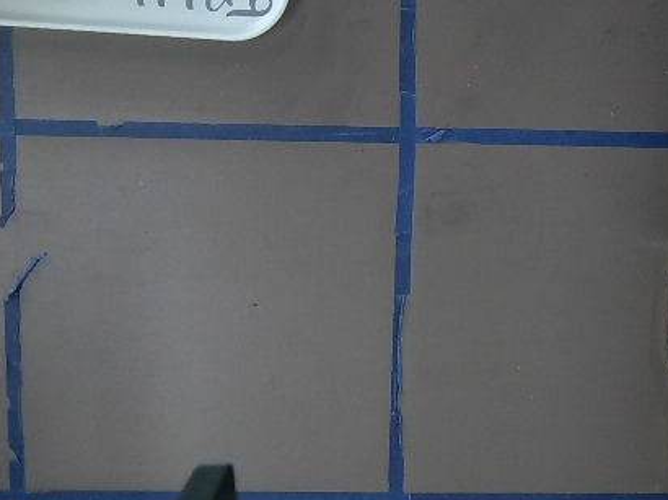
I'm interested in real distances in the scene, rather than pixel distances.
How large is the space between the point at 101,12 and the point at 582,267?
336 millimetres

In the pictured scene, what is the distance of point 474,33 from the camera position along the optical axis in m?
0.450

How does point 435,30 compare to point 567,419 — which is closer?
point 435,30

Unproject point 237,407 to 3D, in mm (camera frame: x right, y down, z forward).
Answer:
(-61, 101, 500)

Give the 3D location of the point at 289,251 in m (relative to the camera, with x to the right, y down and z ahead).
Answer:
(-0.028, 0.001, 0.481)

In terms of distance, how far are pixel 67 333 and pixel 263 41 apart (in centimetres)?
22.0

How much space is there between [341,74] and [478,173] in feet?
0.345

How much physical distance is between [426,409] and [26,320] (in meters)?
0.258

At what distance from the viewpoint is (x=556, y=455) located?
19.42 inches

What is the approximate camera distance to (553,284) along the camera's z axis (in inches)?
18.65

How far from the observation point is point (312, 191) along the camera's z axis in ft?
1.554

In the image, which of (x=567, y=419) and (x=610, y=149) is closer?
(x=610, y=149)

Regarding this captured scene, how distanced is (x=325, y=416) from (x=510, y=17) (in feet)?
0.917

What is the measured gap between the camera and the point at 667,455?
1.600ft

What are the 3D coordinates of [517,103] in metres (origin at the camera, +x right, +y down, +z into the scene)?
(0.114, -0.091, 0.456)

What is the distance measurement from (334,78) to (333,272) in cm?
12.2

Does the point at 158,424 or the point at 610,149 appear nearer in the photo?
the point at 610,149

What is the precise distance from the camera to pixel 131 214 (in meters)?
0.482

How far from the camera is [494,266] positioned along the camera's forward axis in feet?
1.557

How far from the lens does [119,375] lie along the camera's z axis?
1.638ft

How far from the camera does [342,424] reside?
499mm
